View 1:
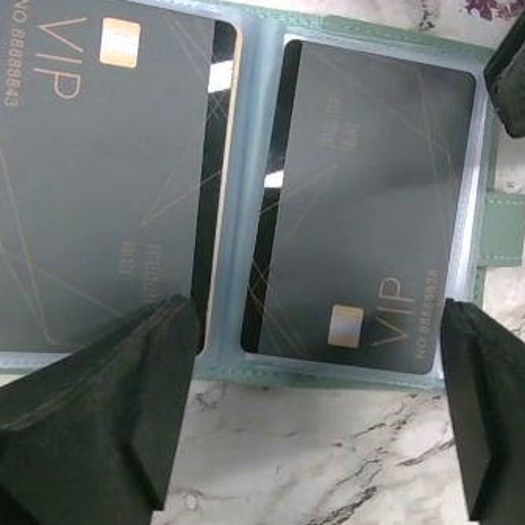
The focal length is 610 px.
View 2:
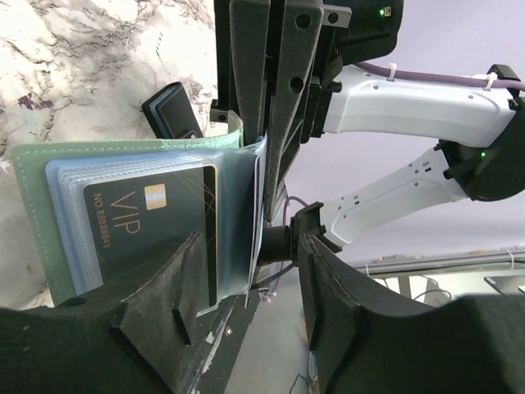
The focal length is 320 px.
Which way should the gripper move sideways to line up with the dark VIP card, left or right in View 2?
left
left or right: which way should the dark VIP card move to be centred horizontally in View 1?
left
